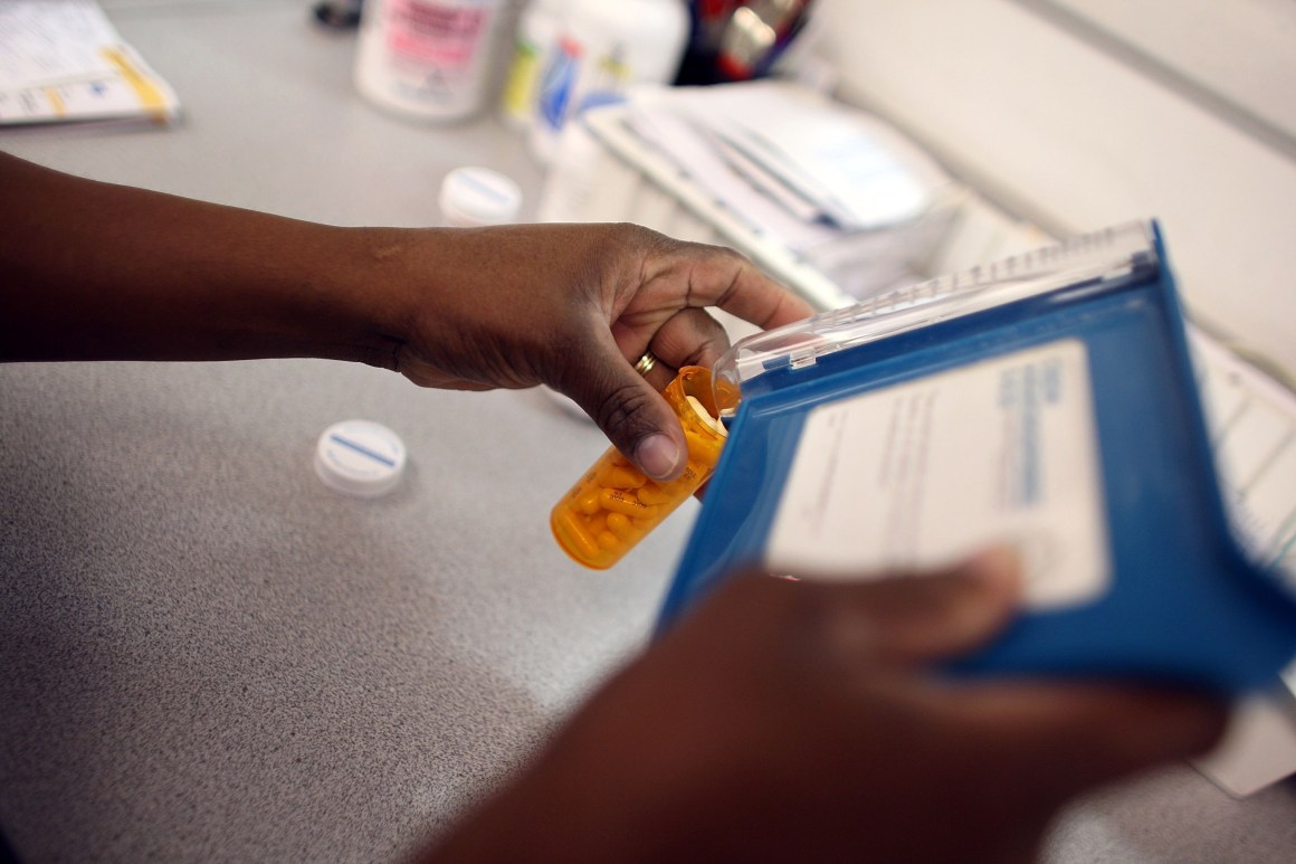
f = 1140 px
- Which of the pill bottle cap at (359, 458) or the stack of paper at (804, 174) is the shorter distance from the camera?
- The pill bottle cap
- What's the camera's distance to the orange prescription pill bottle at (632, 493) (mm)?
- 370mm
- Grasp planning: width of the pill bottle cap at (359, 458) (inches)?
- 1.4in
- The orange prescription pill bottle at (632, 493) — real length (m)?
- 0.070m
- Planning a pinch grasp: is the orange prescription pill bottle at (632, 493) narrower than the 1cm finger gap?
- Nope
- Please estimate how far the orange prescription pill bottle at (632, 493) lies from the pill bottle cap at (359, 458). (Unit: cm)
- 13.0cm
